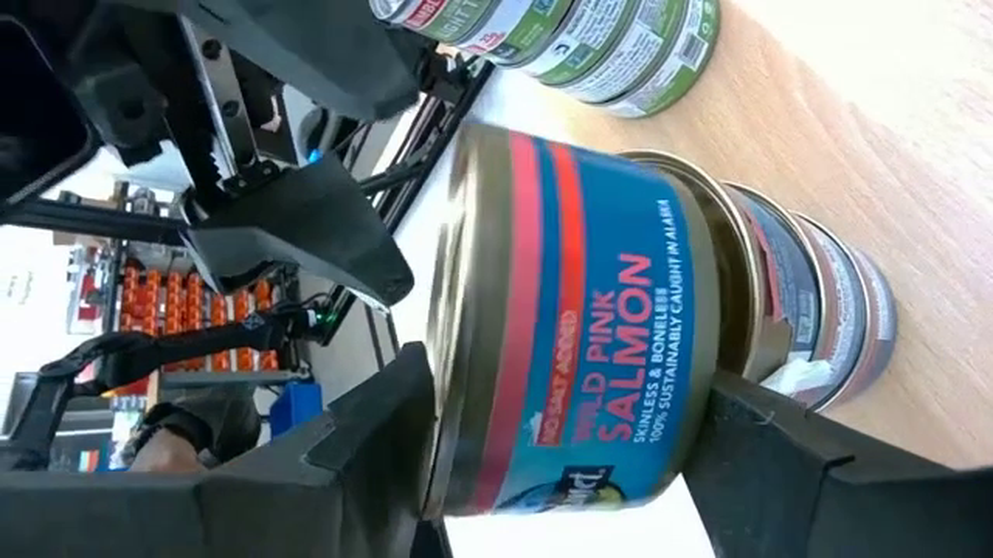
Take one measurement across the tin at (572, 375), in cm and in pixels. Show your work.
Physical size ≈ 6.8 cm
Opposite edges: (569, 507), (578, 149)
Apparent size = √((578 − 569)² + (507 − 149)²) = 358 px
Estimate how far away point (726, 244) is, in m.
0.12
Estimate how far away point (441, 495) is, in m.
0.09
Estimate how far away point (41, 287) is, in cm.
337.0
